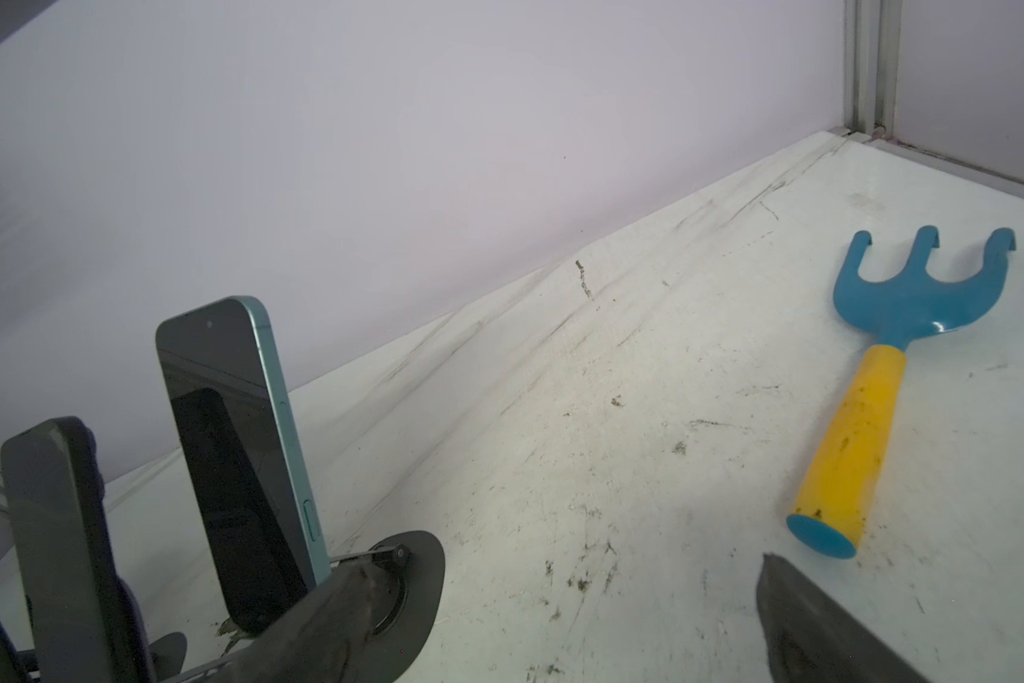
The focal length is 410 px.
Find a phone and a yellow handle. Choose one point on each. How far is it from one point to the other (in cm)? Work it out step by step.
Phone: at (217, 342), depth ≈ 17.7 cm
Yellow handle: at (835, 498), depth ≈ 16.3 cm
Gap across the image ≈ 26.8 cm
Depth gap = 17.7 - 16.3 = 1.4 cm
Total distance = √(gap across the image² + depth gap²) = √(26.8² + 1.4²) = 26.8 cm
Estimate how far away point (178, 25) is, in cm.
33.4
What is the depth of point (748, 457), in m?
0.215
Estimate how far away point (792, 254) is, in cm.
30.7
